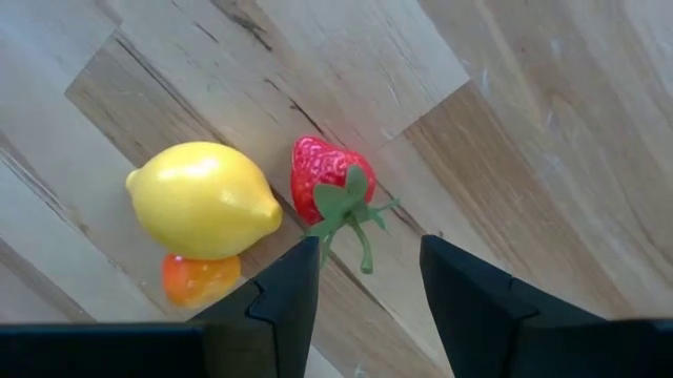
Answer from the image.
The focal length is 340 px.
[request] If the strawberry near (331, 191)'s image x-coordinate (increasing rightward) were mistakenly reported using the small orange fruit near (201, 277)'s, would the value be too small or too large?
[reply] Too small.
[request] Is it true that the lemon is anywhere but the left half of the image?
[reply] No.
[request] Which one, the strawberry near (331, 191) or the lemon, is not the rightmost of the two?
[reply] The lemon.
